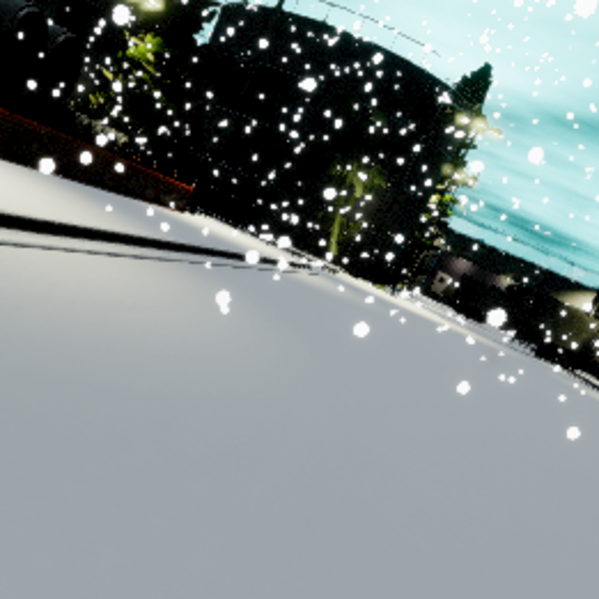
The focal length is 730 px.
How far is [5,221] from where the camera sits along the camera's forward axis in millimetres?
8529

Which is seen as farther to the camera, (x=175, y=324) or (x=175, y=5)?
(x=175, y=5)

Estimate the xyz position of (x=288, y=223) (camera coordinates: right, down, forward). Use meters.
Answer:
(-1.06, -4.41, 48.09)

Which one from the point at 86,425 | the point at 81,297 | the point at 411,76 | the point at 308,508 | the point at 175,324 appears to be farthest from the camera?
the point at 411,76

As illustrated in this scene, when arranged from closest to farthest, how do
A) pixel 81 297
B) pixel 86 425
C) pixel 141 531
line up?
pixel 141 531 < pixel 86 425 < pixel 81 297

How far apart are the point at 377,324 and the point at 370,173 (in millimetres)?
29083

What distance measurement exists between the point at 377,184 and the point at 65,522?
47.5 metres

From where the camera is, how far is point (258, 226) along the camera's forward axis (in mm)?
48000

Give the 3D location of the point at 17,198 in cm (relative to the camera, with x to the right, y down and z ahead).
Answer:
(-404, -144, 1030)

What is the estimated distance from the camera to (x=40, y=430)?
3568 mm

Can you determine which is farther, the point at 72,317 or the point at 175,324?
the point at 175,324

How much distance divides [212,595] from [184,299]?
751cm

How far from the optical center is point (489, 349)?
35.8 metres

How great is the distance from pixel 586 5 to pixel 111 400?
491 centimetres

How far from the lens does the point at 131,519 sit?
3.11m

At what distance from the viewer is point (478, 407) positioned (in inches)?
513

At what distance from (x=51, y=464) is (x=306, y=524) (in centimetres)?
154

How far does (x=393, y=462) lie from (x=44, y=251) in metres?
4.96

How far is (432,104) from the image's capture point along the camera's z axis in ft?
158

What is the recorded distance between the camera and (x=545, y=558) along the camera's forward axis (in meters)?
5.69

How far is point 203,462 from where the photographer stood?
4.23 meters

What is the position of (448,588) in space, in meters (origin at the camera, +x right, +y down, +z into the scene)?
(0.82, 1.62, 4.14)

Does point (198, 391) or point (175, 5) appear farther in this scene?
point (175, 5)
